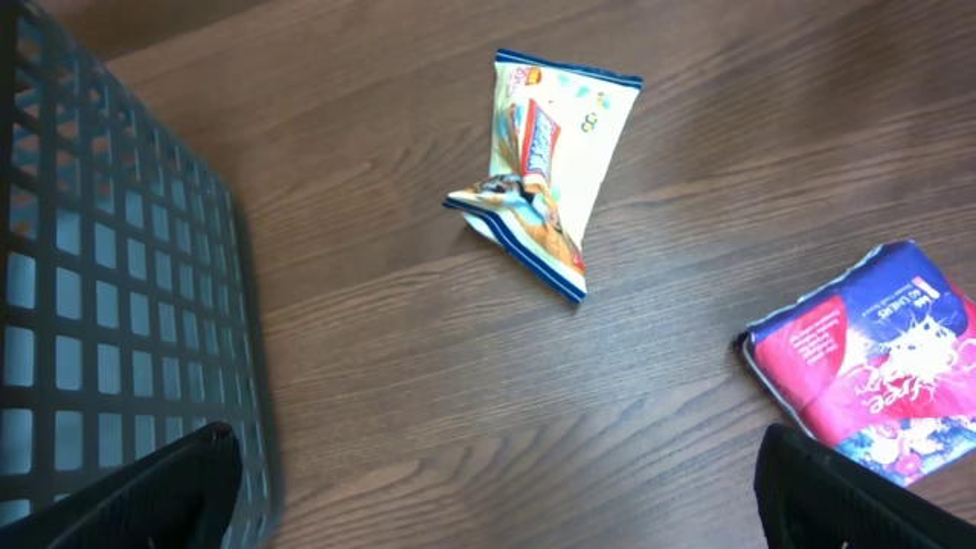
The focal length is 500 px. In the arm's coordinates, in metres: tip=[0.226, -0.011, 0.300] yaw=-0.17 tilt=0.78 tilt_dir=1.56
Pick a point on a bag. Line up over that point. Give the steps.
Bag: at (545, 168)
Where the gripper would land: (548, 439)
Gap right in the picture ≈ 0.006 m
Gap up in the picture ≈ 0.206 m
Picture right, in the arm's axes = (cos(yaw), sin(yaw)) = (cos(-0.17), sin(-0.17)) = (0.986, -0.169)
Picture up, in the arm's axes = (-sin(yaw), cos(yaw)) = (0.169, 0.986)
Move = gap right × picture right + gap up × picture up = 0.006 × (0.986, -0.169) + 0.206 × (0.169, 0.986) = (0.041, 0.202) m
Target = tip + move = (0.226, -0.011) + (0.041, 0.202) = (0.267, 0.191) m
Distance to move = √(0.041² + 0.202²) = 0.206 m
Lined up to begin with (within 0.02 m)? 0.206 ≥ 0.02, so no
